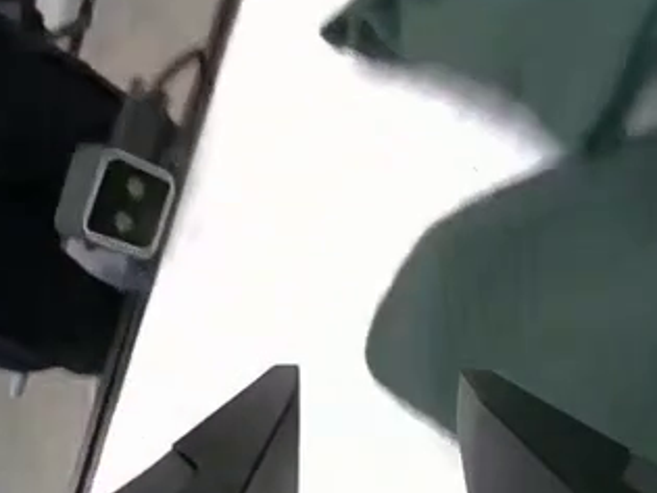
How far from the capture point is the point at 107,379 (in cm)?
35.7

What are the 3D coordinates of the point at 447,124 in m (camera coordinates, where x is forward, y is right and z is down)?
(0.291, 0.050, -0.051)

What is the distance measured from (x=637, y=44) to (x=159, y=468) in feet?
0.674

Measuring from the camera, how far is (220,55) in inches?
14.83

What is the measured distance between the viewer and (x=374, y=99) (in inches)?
12.43

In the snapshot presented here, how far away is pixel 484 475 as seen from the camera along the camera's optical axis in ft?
0.297

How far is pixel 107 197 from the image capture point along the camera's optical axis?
1.072 ft

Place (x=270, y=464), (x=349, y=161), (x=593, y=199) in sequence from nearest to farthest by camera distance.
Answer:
1. (x=270, y=464)
2. (x=593, y=199)
3. (x=349, y=161)

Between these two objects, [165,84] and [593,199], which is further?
[165,84]

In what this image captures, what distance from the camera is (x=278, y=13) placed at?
36.5 centimetres

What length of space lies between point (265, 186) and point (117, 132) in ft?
0.263

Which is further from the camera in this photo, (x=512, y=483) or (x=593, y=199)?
(x=593, y=199)

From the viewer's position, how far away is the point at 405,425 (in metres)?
0.262

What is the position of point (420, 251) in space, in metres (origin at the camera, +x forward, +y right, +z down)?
(0.265, 0.036, 0.002)

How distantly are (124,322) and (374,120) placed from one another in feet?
0.545

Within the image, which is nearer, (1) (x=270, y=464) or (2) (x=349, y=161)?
(1) (x=270, y=464)

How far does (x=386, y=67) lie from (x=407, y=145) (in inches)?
1.70

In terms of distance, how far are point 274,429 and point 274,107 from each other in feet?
0.936

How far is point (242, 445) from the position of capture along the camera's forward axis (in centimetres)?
7.4

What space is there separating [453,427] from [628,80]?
5.10 inches

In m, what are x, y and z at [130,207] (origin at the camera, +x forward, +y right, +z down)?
(0.337, -0.099, -0.019)

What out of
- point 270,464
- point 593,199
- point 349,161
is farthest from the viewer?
point 349,161

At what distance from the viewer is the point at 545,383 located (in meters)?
0.212
